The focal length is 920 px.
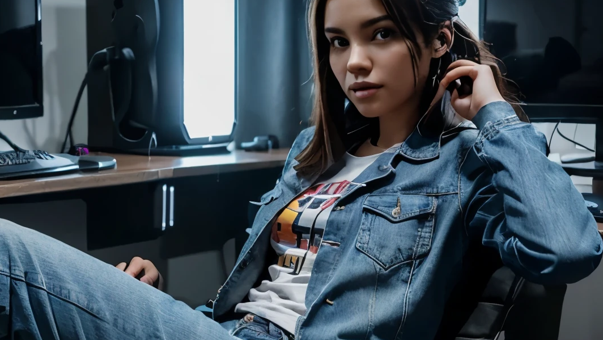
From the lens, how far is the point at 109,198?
2.15 metres

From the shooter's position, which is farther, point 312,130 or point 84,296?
point 312,130

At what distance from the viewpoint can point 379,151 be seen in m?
1.43

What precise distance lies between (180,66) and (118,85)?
6.9 inches

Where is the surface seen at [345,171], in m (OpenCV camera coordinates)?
(0.07, 0.00, 1.43)

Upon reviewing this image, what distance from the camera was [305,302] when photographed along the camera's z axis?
4.11ft

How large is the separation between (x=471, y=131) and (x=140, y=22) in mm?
1156

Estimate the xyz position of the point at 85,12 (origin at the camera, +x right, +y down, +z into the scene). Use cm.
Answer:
(-56, -41, 238)

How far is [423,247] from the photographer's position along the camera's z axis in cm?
119

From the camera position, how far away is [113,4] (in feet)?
7.29

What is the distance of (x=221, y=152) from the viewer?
2.31 m

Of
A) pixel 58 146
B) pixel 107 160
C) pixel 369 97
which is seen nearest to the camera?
pixel 369 97

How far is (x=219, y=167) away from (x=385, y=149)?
668mm

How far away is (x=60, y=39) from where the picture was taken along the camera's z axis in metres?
2.33

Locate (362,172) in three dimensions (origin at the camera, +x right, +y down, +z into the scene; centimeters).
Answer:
(9, 0, 134)

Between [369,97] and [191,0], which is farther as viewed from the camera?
[191,0]

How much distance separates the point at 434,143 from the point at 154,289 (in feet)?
1.45

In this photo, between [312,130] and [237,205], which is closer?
[312,130]

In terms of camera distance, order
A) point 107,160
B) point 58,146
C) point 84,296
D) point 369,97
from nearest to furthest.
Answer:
1. point 84,296
2. point 369,97
3. point 107,160
4. point 58,146

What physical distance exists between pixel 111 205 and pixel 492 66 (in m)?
1.12

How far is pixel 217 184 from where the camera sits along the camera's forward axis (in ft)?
7.75

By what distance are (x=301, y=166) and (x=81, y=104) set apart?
1.11 m

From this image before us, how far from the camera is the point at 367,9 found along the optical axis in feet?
4.13
